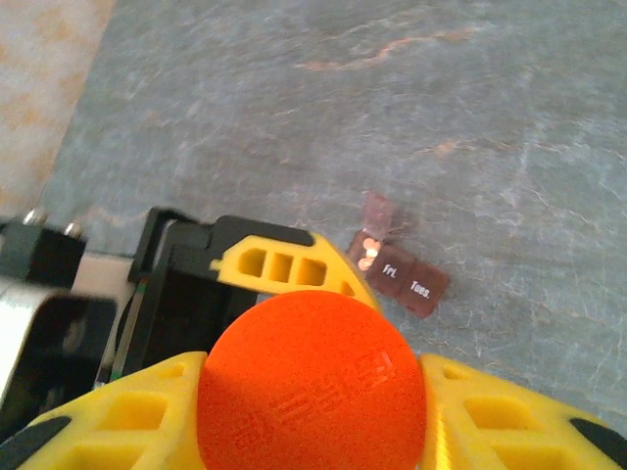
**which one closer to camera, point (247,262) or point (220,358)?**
point (220,358)

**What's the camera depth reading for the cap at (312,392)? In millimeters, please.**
74

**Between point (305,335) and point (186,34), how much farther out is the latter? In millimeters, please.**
407

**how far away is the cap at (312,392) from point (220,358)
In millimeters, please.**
19

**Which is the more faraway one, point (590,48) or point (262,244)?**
point (590,48)

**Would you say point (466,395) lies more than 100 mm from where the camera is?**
No

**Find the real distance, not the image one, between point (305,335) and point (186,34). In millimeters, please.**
517

